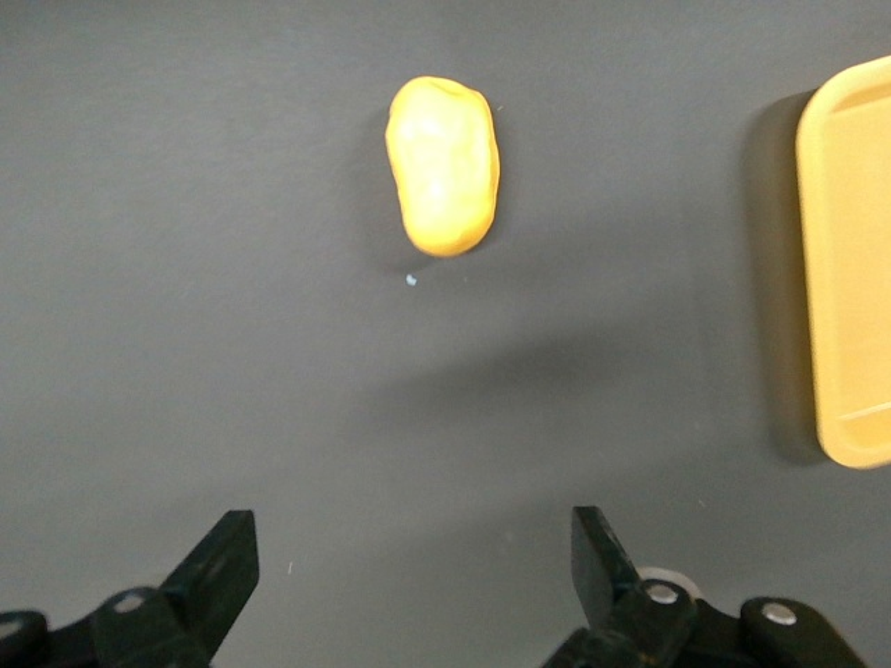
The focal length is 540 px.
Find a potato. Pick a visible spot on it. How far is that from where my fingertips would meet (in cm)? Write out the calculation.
Where the fingertips would meet: at (416, 543), depth: about 16.4 cm
Potato: at (443, 166), depth: about 27.9 cm
Forward = object depth - fingertip depth = 27.9 - 16.4 = 11.5 cm
Right of the fingertips: about 0.7 cm
Down from the fingertips: about -15.2 cm
Straight-line distance = sqrt(forward^2 + right^2 + down^2) = sqrt(11.5^2 + 0.7^2 + (-15.2)^2) = 19.1 cm
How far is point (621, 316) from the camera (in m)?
0.353
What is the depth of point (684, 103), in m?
0.322
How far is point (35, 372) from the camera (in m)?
0.326
